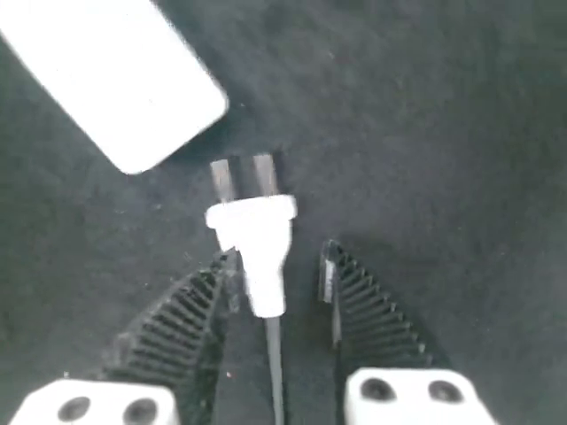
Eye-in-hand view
<question>Estimate how far the white outlet socket @ 115,83 lies from the white two-prong plug @ 255,241 in the physical scene. Give it in inches.</question>
<answer>2.1</answer>
<question>How far does the camera sit from the point at 353,380 (inches)?</question>
<answer>3.0</answer>
<question>Measure the point at 241,310 to the point at 76,328, straight line. Give it in inches.</question>
<answer>2.1</answer>
<question>Which object has the greater depth, the white outlet socket @ 115,83 or the point at 244,243?</question>
<answer>point at 244,243</answer>
<question>Could you estimate how far the white two-prong plug @ 255,241 is from the camera (inches)?</question>
<answer>4.6</answer>
<question>Give the depth of the point at 313,358 relative to the camera. Give it in inches.</question>
<answer>5.6</answer>
<question>Any idea how far the point at 353,380 is from the point at 128,289 (inches)?</question>
<answer>3.2</answer>
<question>Could you estimate how far the point at 21,157 is from the camera (inches)?</question>
<answer>4.5</answer>
